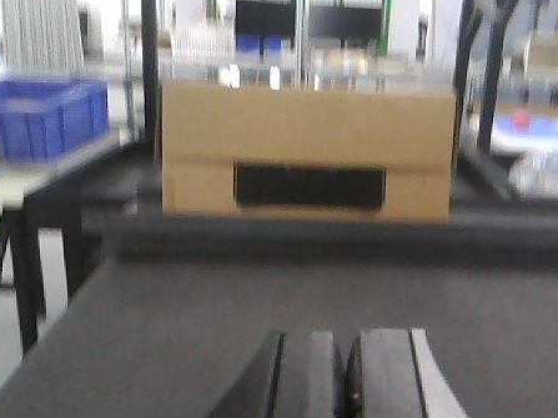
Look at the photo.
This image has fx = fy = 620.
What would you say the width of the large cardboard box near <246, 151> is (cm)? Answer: 19.5 centimetres
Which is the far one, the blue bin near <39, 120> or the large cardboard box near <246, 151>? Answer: the blue bin
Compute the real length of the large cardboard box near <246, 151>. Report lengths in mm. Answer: 440 millimetres
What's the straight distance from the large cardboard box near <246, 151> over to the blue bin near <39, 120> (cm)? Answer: 73.2 centimetres
